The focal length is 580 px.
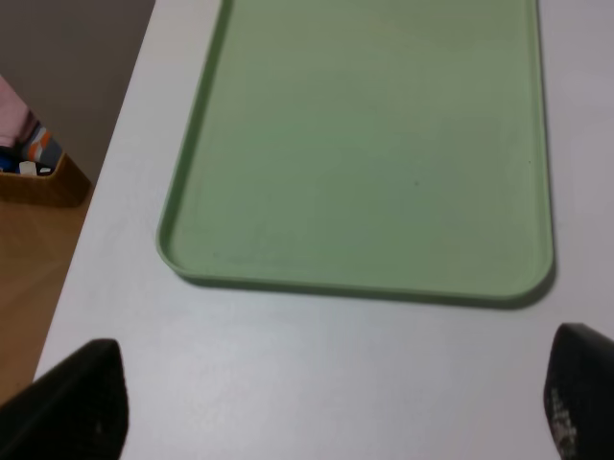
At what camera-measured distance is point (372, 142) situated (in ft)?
1.45

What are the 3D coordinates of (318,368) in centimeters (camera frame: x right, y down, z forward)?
(0.7, 8.9, 36.7)

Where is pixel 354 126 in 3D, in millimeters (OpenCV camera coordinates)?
(37, -78, 452)

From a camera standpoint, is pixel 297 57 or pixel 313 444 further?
pixel 297 57

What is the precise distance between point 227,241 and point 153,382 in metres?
0.11

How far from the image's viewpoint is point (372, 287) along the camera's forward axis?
38.4 cm

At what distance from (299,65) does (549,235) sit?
241 millimetres

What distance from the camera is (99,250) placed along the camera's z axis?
1.422ft

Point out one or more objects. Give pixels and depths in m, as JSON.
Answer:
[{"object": "brown box", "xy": [37, 181], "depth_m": 1.430}]

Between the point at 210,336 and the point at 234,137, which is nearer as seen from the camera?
the point at 210,336

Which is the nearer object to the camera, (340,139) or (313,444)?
(313,444)

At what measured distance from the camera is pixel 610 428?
89mm

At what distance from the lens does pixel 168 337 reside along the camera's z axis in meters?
0.39

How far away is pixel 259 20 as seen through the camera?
0.52 m

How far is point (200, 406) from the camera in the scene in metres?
0.37

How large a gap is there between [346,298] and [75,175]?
1266 mm

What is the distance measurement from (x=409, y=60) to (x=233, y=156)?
162 mm

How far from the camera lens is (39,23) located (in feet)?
2.90
